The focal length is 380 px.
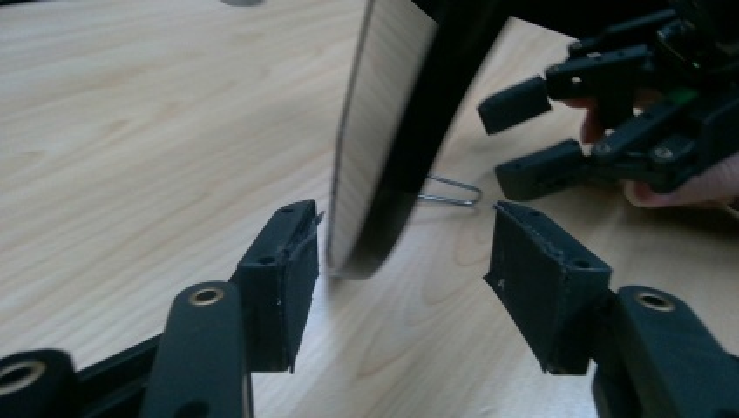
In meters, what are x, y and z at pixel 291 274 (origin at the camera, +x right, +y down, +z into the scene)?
(-0.016, 0.013, 0.077)

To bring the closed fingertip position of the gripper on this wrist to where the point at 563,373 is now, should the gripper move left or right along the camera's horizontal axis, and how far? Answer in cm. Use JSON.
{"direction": "right", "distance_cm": 3.0}

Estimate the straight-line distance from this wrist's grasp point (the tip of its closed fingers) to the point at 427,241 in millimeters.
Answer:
91

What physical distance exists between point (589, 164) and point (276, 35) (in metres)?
0.309

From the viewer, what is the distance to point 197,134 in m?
0.244

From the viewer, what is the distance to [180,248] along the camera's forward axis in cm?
18.1

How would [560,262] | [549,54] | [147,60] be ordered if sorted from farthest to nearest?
1. [549,54]
2. [147,60]
3. [560,262]

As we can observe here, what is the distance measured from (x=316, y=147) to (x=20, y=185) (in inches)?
6.31

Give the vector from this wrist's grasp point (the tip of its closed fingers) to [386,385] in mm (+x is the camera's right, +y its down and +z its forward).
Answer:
(-3, 61, 34)

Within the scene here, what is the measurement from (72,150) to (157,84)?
0.283 feet

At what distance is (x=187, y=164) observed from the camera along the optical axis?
0.224 meters

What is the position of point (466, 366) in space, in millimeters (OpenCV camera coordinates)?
(40, 65, 156)

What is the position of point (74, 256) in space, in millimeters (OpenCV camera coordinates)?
(-135, 22, 172)

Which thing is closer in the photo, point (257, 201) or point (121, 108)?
point (257, 201)

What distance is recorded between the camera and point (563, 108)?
32.4cm

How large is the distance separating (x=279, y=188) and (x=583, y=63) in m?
0.185

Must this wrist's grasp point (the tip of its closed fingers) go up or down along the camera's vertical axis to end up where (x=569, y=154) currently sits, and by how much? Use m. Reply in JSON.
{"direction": "up", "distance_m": 0.033}

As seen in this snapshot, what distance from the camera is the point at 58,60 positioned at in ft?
0.951

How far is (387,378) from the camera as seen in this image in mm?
149

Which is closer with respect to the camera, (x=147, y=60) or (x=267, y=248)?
(x=267, y=248)

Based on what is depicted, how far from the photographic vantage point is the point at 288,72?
1.041 feet

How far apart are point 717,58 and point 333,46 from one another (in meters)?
0.287

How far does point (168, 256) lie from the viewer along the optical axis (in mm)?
177

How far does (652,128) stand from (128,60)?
357mm

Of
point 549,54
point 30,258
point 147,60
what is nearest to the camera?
point 30,258

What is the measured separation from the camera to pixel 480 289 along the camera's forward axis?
0.184 meters

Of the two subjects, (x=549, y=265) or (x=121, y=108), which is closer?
(x=549, y=265)
